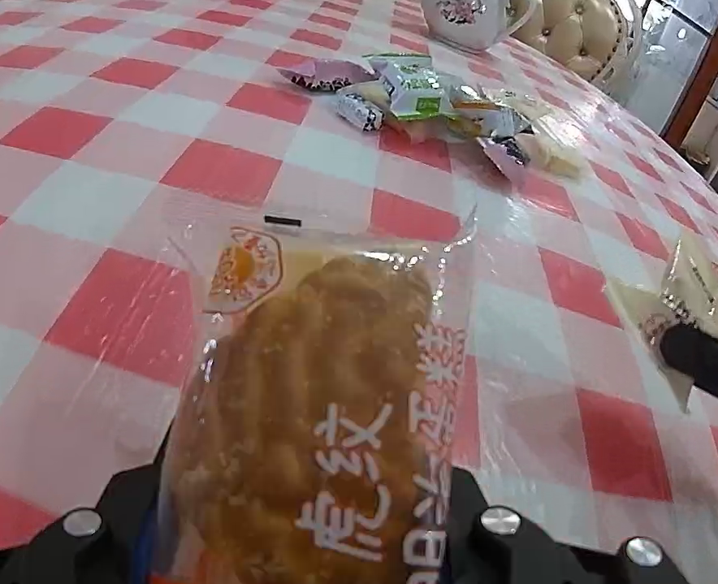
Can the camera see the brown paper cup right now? no
